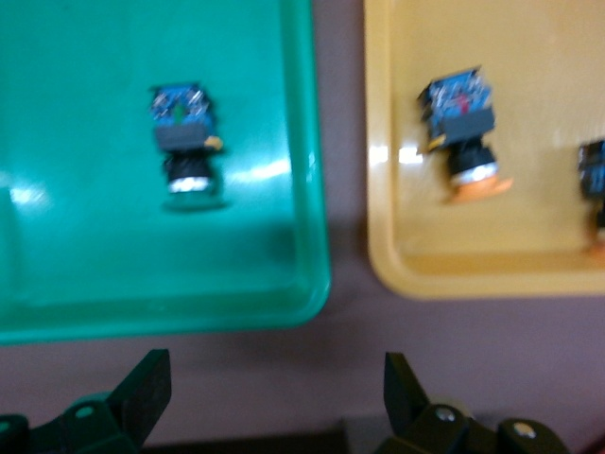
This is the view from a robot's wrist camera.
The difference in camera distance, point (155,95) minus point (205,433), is -45 millimetres.
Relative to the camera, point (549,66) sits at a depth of 249 millimetres.
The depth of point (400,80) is 250 millimetres.
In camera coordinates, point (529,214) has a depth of 258 millimetres.
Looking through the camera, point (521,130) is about 253 millimetres away.
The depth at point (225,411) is 271 millimetres.
